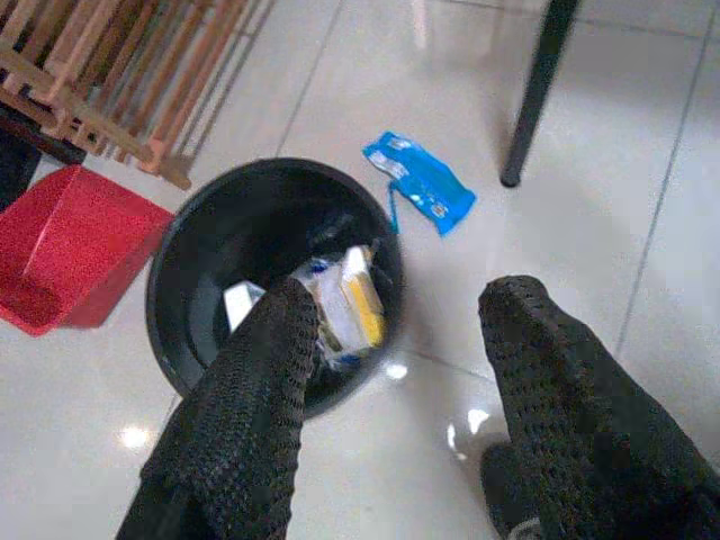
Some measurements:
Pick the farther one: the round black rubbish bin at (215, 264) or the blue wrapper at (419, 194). The blue wrapper
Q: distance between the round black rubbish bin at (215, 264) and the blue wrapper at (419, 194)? ~29.2 cm
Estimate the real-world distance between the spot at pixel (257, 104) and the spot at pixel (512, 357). ~76.1 cm
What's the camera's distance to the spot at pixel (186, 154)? ~75.6 cm
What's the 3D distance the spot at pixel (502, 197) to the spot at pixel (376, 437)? ~36.5 cm
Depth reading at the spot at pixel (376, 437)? ~59.4 cm
